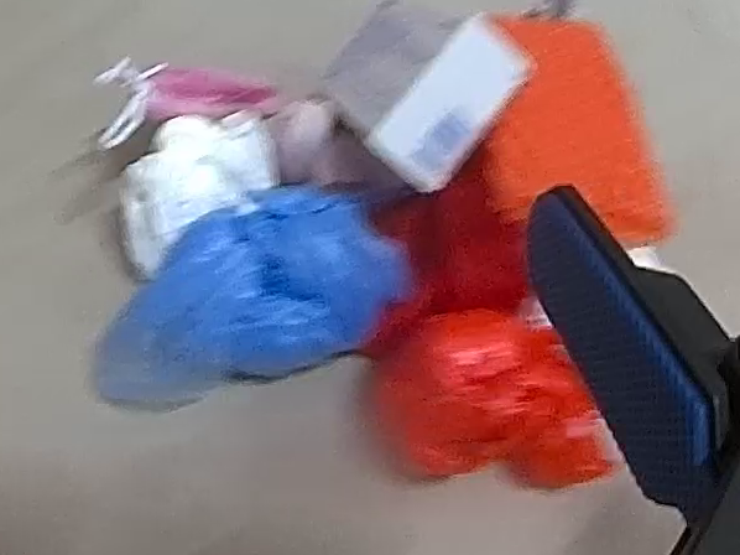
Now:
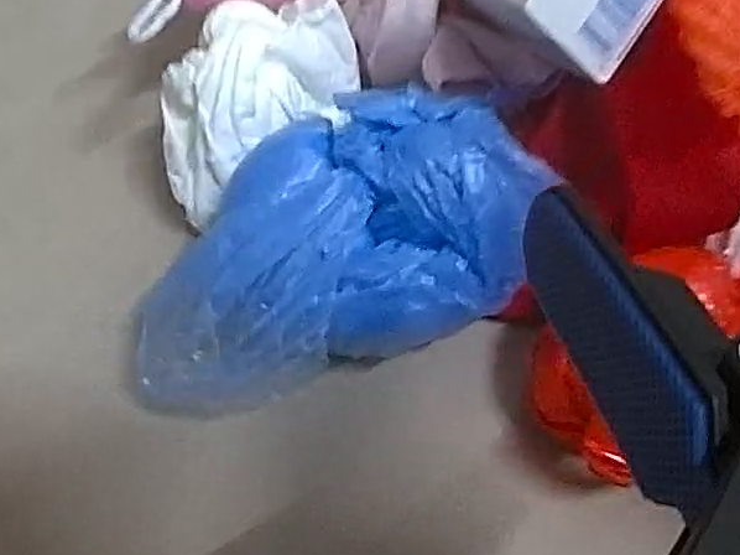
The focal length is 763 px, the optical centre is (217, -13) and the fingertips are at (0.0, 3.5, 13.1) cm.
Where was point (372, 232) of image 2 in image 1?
[263, 286]
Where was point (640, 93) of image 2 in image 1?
[466, 199]
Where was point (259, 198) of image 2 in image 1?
[185, 260]
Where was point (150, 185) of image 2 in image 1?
[114, 248]
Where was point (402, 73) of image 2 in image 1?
[302, 175]
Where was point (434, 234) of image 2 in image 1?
[306, 290]
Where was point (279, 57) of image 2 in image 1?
[211, 161]
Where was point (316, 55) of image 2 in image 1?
[240, 159]
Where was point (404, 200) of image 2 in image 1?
[286, 265]
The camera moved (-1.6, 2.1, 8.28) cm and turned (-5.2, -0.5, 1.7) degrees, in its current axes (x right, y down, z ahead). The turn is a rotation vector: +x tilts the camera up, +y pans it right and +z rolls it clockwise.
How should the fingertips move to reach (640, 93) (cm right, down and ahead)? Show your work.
Match in image 1: (466, 199)
Lens distortion: too large to triangulate
Estimated depth ≈ 16.7 cm
Right of the camera ≈ 10.5 cm
Down from the camera ≈ 2.6 cm
From the fingertips = (right, down, depth) - fingertips = (10.5, 2.6, 16.7) - (0.0, 3.5, 13.1) = (10.5, -0.9, 3.6) cm
Between the fingers? no
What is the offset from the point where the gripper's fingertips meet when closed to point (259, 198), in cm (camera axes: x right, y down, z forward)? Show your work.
Match in image 1: (185, 260)
Lens distortion: small
Without the rotation = (185, 260) rotated by (5.2, 0.5, -1.7) degrees = (199, 185)
Shift in x = 199 - 259 = -60 px
Pixels from centre = 199 - 217 = -18 px
Depth = (focal length * move right - pixels from centre * move ahead) / shift = (763 * (-1.6) - (-18) * 8.28) / (-60) = (-1220.8 - (-149.04)) / (-60) = -1071.76 / (-60) = 17.9 cm
Right of the camera ≈ 1.0 cm
Down from the camera ≈ 5.1 cm
From the fingertips = (right, down, depth) - fingertips = (1.0, 5.1, 17.9) - (0.0, 3.5, 13.1) = (1.0, 1.6, 4.8) cm
Between the fingers? no
